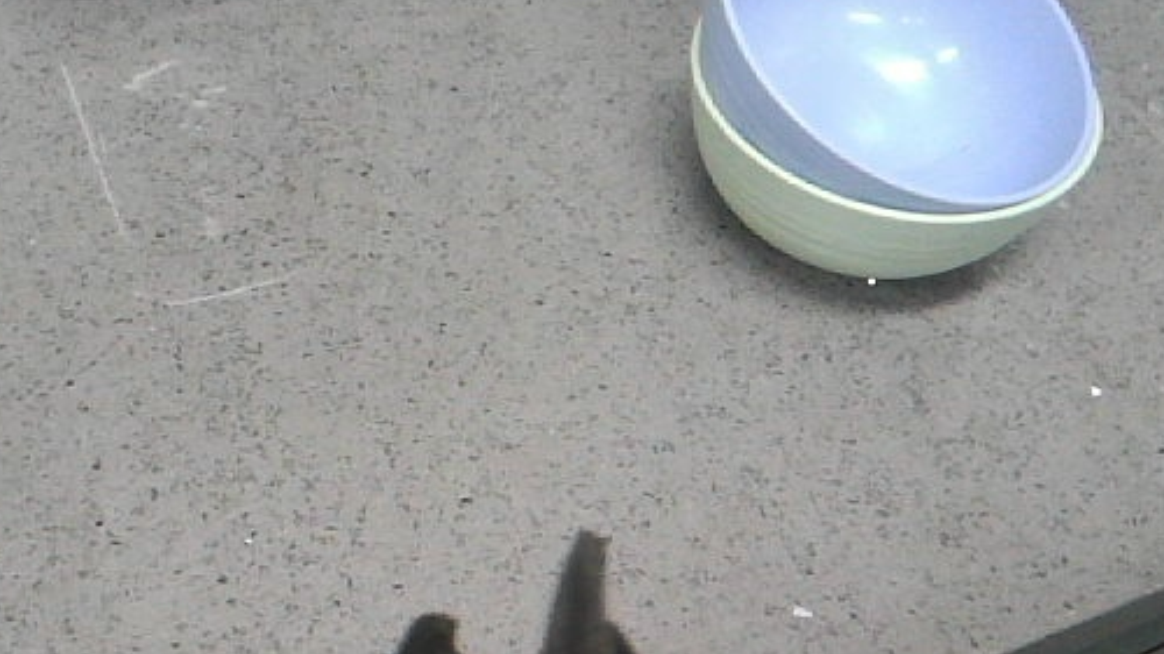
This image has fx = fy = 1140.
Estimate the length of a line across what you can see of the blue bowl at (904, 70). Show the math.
Real span ~ 12.8 cm
Edges: (704, 72), (1090, 72)
Span in pixels = 1090 - 704 = 386 px
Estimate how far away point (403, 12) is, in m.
0.46
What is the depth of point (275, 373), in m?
0.35
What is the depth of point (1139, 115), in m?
0.45
